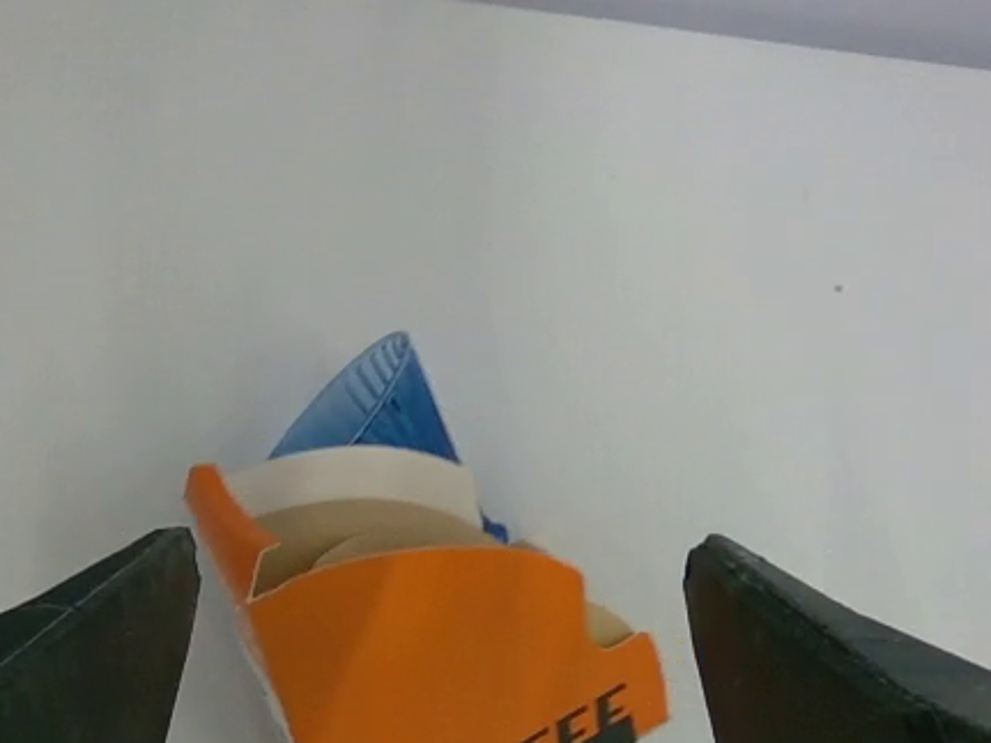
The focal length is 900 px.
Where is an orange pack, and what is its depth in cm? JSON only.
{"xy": [447, 677], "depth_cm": 24.9}
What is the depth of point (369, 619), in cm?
22.8
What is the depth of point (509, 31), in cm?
47.1
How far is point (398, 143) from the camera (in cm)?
43.0
